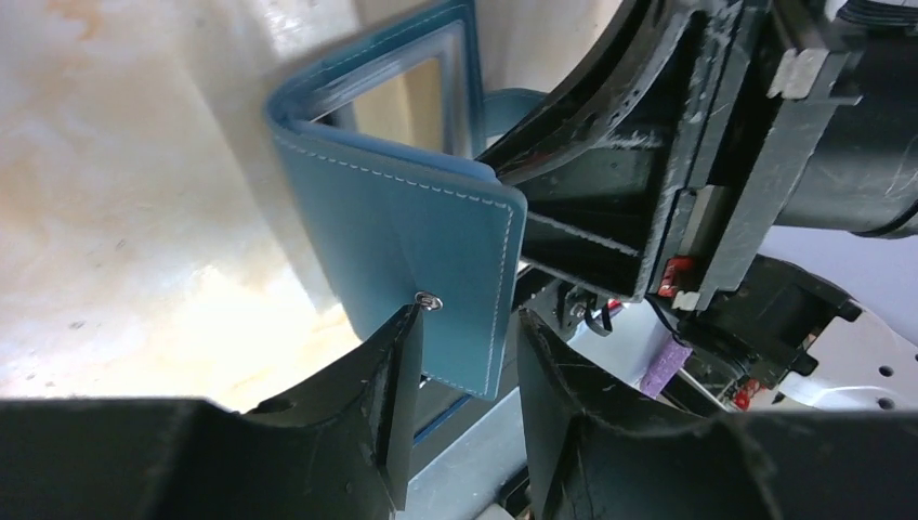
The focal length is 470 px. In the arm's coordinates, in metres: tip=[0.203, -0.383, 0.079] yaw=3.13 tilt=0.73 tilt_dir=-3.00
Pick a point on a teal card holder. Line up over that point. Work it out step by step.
Teal card holder: at (401, 238)
Spot straight below the gripper: (466, 320)
Error right in the image: about -0.009 m
Error up in the image: about 0.028 m
Image right, in the arm's axes = (cos(yaw), sin(yaw)) = (cos(3.13), sin(3.13)) = (-1.000, 0.012)
Image up, in the arm's axes = (-sin(yaw), cos(yaw)) = (-0.012, -1.000)
Move = error right * image right + error up * image up = -0.009 * (-1.000, 0.012) + 0.028 * (-0.012, -1.000) = (0.009, -0.028) m
Target = tip + move = (0.203, -0.383) + (0.009, -0.028) = (0.212, -0.411) m
Distance to move = sqrt(0.009^2 + (-0.028)^2) = 0.029 m
Lined up to begin with (within 0.02 m)? 0.029 >= 0.02, so no
